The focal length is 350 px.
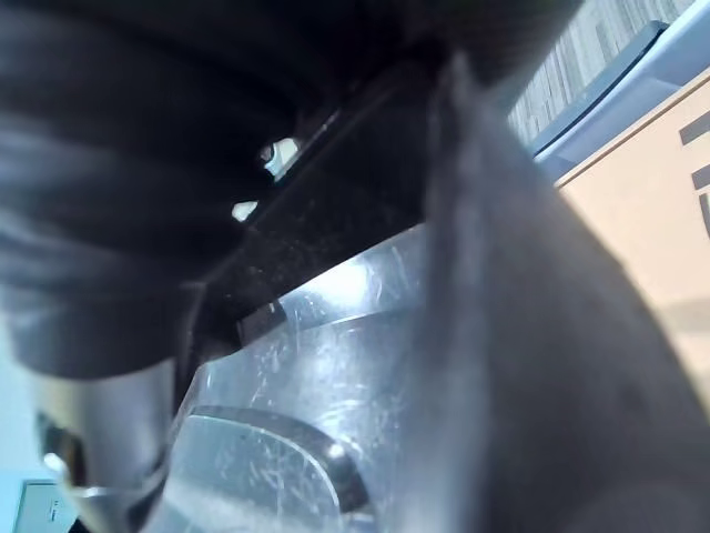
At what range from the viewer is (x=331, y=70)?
6.5cm

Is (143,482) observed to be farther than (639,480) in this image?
No

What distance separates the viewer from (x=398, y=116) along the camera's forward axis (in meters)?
0.076

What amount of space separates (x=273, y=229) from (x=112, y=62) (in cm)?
6.5

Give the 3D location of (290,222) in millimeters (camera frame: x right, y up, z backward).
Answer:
(-15, 19, -105)

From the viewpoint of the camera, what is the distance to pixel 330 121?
80 mm

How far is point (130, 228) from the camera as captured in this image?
0.206ft

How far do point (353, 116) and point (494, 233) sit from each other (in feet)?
0.152

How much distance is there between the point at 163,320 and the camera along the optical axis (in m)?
0.079

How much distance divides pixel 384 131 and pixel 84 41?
0.056 metres

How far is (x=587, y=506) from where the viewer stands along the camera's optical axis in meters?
0.110

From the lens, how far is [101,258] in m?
0.064

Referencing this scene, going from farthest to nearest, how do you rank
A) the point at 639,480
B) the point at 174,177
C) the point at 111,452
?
the point at 639,480, the point at 111,452, the point at 174,177

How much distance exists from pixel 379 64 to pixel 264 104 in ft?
0.081

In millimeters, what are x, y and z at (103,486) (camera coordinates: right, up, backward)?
(-61, -52, -89)

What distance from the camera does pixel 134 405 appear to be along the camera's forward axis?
0.082m

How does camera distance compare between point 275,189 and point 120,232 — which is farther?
point 275,189

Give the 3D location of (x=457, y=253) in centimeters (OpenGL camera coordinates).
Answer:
(3.7, 1.0, -10.7)

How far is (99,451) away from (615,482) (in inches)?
6.19

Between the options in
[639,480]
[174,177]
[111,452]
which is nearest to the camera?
[174,177]

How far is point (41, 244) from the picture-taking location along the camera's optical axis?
0.192 ft

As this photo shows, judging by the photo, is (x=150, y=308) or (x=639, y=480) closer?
(x=150, y=308)

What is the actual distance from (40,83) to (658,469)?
0.202 metres
